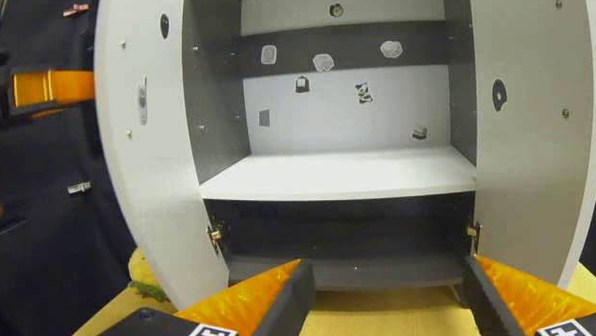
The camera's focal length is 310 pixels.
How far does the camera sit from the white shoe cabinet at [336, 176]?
about 53.6cm
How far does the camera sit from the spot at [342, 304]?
about 59.6cm
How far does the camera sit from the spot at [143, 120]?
about 41.2cm
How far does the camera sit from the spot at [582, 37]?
about 11.8cm
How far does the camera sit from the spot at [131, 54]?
about 37.3cm
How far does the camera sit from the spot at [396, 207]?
about 72.5cm
